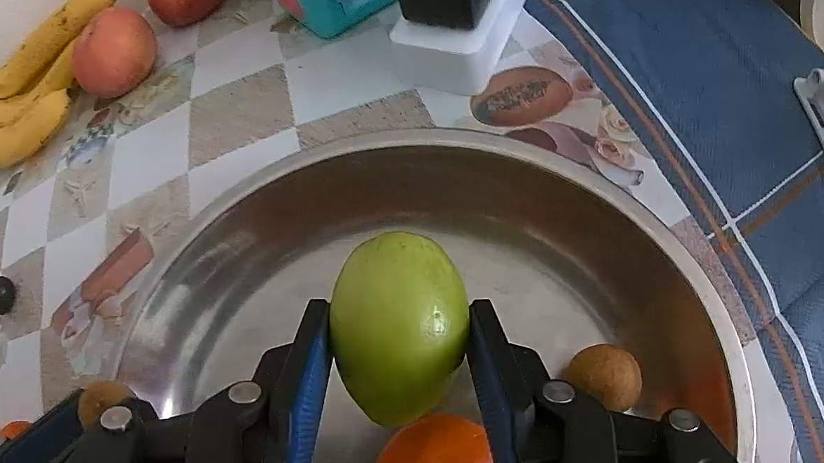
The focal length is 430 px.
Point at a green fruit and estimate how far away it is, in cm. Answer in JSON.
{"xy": [398, 300], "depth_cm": 10.1}
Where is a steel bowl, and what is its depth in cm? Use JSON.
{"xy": [574, 265], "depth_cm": 14.8}
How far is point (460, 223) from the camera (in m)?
0.168
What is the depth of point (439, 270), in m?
0.108
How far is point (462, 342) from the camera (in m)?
0.106
